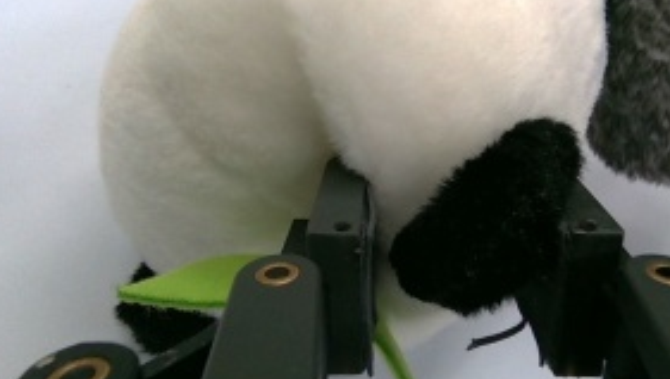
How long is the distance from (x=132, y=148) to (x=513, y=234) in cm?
8.4

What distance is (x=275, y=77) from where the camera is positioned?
0.095 metres

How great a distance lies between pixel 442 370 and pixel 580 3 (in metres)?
0.132

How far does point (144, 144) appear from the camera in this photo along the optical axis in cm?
11.5

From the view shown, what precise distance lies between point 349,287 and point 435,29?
0.053 metres

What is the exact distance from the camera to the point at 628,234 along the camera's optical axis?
0.267m

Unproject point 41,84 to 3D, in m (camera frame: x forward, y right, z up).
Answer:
(0.187, -0.099, 0.036)

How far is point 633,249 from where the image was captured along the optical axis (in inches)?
10.29

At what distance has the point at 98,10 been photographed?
214 millimetres

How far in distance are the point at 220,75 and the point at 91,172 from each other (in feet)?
0.327

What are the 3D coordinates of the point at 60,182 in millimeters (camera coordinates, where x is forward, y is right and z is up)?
(171, -84, 3)

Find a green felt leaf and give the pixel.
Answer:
(189, 280)

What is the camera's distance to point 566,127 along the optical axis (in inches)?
3.72

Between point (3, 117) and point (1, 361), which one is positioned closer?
point (1, 361)

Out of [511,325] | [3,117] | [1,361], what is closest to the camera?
[1,361]

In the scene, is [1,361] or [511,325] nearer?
[1,361]

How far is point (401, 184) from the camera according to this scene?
9.0cm

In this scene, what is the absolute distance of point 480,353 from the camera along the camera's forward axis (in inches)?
7.61
